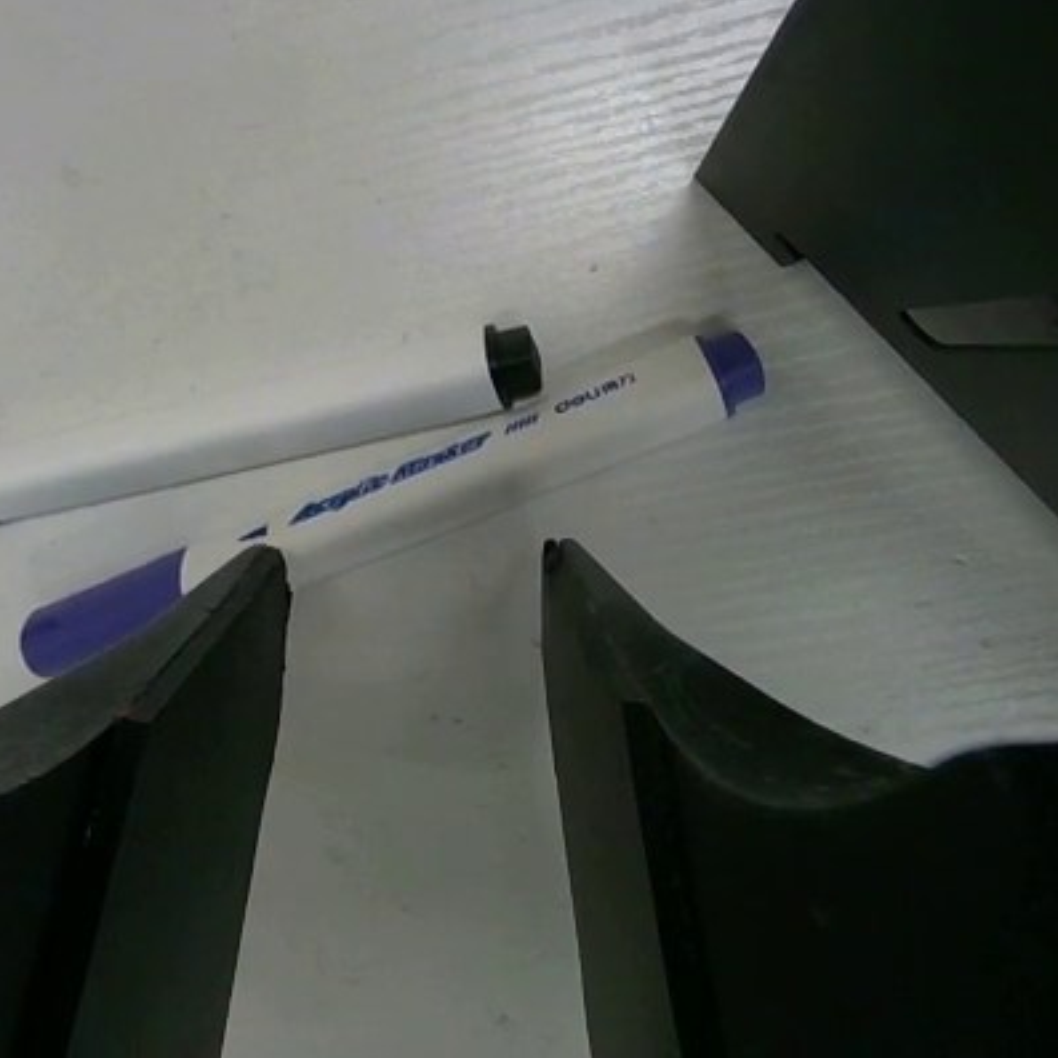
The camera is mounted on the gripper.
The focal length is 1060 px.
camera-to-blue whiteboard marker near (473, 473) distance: 0.160 metres
